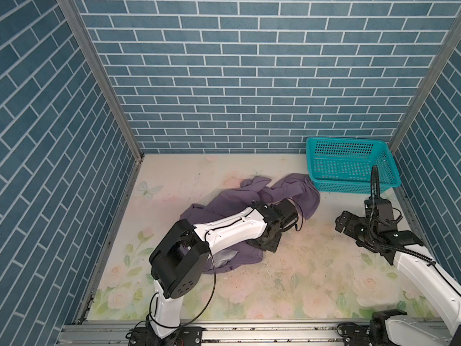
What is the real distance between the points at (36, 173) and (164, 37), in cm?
55.6
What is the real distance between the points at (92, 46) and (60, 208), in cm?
54.3
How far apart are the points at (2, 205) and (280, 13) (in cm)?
88.7
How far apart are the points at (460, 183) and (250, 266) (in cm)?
73.3
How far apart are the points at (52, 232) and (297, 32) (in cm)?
94.7
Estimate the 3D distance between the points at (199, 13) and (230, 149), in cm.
59.2
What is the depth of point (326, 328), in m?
0.788
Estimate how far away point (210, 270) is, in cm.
86.4
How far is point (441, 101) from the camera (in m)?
0.941
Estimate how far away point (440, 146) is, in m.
0.929
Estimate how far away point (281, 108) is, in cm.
107.3
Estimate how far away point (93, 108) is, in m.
0.926
